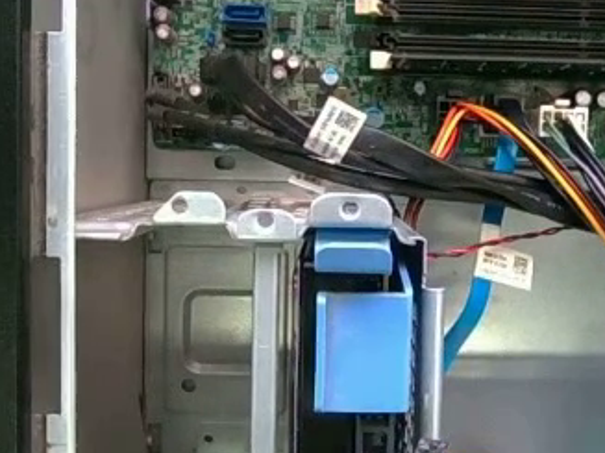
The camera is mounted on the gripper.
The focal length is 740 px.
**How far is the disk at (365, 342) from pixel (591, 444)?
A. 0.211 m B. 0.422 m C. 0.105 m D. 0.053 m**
A

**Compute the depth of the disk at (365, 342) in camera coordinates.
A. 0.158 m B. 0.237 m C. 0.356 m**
A

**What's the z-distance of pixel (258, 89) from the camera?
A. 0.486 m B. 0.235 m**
B

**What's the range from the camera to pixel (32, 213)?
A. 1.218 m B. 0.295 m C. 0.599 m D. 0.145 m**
D

